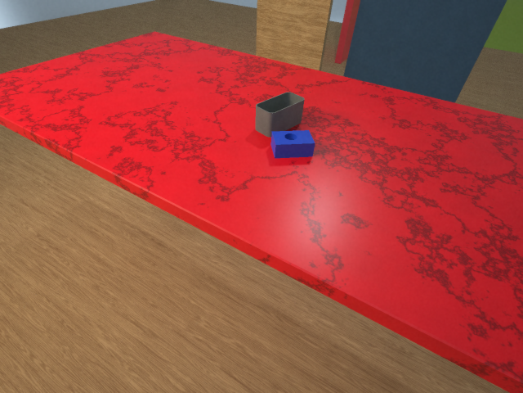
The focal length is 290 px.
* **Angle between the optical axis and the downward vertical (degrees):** 47
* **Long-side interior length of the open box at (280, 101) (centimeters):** 10
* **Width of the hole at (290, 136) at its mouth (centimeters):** 2
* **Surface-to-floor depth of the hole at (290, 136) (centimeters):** 1
